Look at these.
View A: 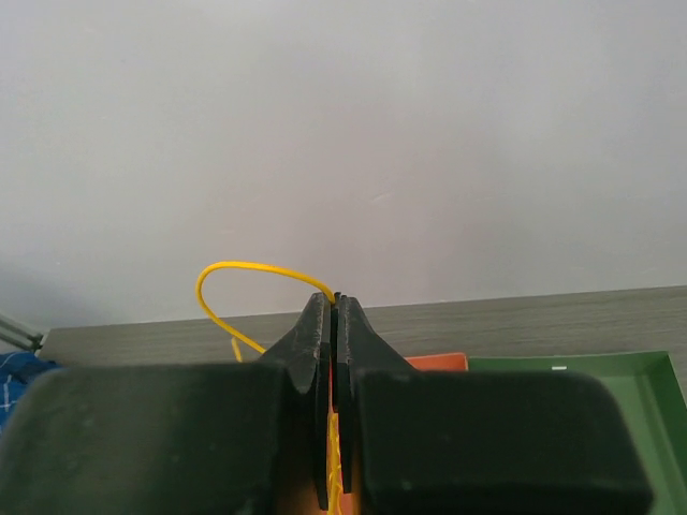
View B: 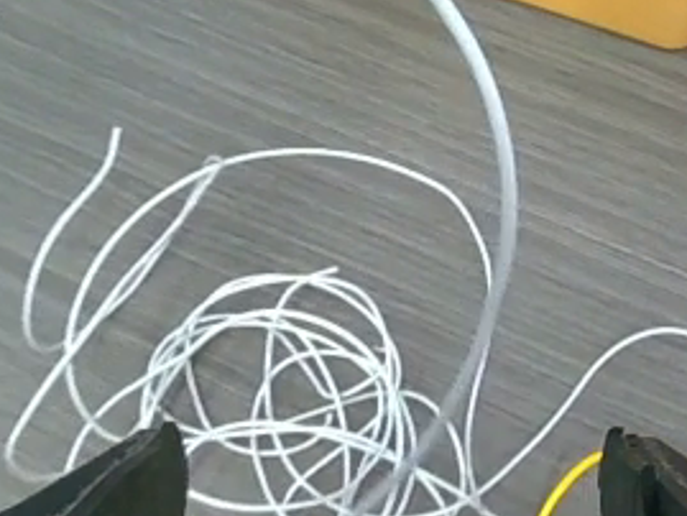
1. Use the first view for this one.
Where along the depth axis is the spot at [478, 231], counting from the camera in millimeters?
421
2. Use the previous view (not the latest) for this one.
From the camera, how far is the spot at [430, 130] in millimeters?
323
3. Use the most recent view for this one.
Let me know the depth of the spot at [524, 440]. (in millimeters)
323
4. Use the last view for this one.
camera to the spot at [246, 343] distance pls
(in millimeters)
348
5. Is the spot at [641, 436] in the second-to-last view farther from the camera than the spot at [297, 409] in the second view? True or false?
True
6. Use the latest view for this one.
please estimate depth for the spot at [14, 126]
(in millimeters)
394
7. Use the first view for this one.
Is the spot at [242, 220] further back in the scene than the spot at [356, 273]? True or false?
False
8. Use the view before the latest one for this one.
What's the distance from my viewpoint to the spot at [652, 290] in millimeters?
482
